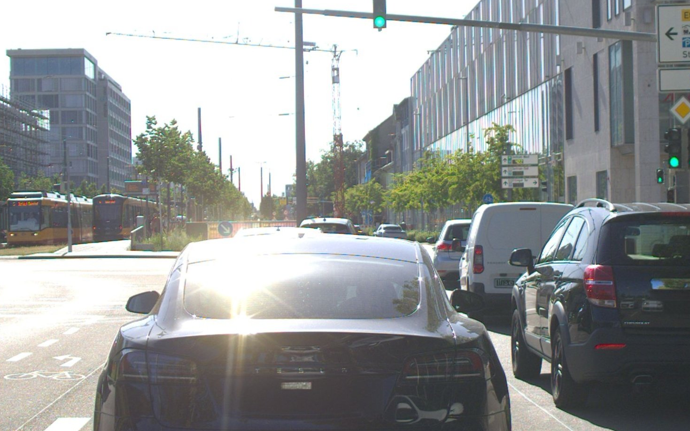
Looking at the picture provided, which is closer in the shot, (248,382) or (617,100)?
(248,382)

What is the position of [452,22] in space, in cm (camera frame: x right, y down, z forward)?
(215, -384, 3227)

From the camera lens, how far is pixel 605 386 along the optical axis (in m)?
12.4

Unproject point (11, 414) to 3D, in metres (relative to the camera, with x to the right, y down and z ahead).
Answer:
(-2.64, 1.56, 12.69)

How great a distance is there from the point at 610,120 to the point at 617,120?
159cm

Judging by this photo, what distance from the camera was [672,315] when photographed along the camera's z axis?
1211 cm

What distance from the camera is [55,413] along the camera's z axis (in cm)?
1279

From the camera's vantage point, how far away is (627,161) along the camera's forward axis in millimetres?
72469

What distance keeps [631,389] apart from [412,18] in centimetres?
2051

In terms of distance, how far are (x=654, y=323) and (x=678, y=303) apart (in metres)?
0.38

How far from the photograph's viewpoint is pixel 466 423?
698cm

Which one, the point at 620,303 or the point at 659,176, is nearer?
the point at 620,303

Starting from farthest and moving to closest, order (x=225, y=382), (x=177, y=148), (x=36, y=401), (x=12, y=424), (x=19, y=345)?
(x=177, y=148) > (x=19, y=345) > (x=36, y=401) > (x=12, y=424) > (x=225, y=382)

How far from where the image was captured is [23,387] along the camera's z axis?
14632 mm

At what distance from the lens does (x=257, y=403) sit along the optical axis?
6.88 m

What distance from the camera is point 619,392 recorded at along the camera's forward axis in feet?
42.4

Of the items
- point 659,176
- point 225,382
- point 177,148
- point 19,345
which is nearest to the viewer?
point 225,382

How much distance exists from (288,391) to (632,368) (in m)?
5.95

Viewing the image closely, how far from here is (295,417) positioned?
22.3 ft

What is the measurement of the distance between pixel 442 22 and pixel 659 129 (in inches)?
1422

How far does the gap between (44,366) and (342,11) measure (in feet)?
55.2

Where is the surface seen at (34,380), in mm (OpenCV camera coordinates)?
(-2941, 1558, 15210)

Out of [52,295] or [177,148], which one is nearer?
[52,295]
